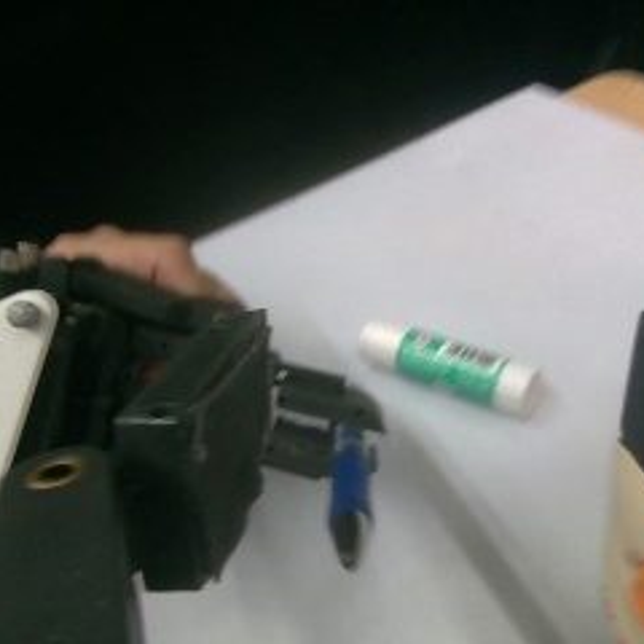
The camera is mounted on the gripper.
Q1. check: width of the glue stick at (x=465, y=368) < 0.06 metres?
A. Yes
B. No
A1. A.

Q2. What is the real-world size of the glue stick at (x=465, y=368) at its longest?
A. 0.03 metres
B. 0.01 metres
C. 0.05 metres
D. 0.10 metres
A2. D.

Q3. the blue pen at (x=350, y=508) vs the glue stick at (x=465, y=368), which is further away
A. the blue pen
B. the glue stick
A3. B.

